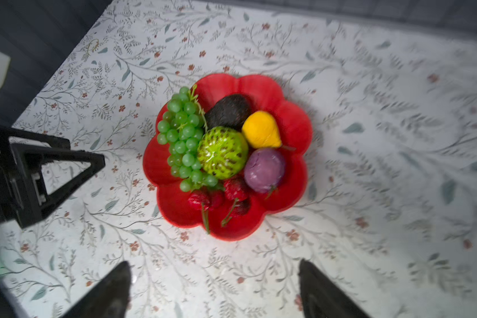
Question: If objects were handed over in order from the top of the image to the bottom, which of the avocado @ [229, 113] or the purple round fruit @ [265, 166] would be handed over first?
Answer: The avocado

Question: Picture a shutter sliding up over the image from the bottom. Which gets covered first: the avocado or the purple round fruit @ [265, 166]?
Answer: The purple round fruit

